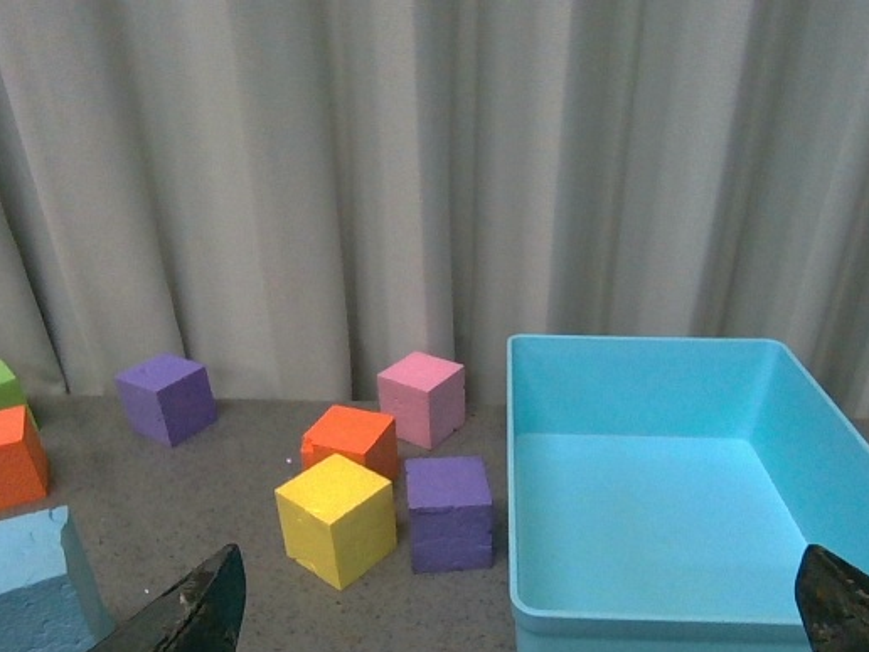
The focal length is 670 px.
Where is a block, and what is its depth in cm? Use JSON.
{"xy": [337, 509], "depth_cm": 45.3}
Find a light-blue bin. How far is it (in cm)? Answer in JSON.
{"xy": [677, 467], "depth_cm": 59.8}
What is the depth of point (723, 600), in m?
0.460
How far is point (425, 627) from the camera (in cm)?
44.4
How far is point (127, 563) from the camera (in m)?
0.501
